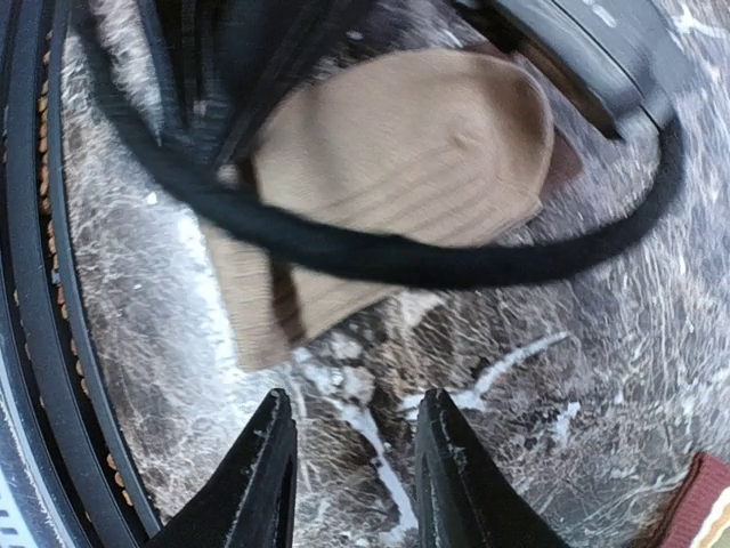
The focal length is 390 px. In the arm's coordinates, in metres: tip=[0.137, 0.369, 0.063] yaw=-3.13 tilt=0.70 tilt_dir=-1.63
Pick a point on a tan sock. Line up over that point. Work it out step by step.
Tan sock: pixel (419, 145)
Spot straight below the gripper: (349, 374)
Gap right in the picture ≈ 0.023 m
Gap up in the picture ≈ 0.079 m
Picture right, in the arm's axes = (cos(yaw), sin(yaw)) = (cos(-3.13), sin(-3.13)) = (-1.000, -0.012)
Picture up, in the arm's axes = (-sin(yaw), cos(yaw)) = (0.012, -1.000)
Move = gap right × picture right + gap up × picture up = 0.023 × (-1.000, -0.012) + 0.079 × (0.012, -1.000) = (-0.022, -0.079) m
Goal = tip + move = (0.137, 0.369) + (-0.022, -0.079) = (0.115, 0.290) m
Distance to move = √((-0.022)² + (-0.079)²) = 0.082 m
Lined up to begin with (within 0.02 m)? 0.082 ≥ 0.02, so no
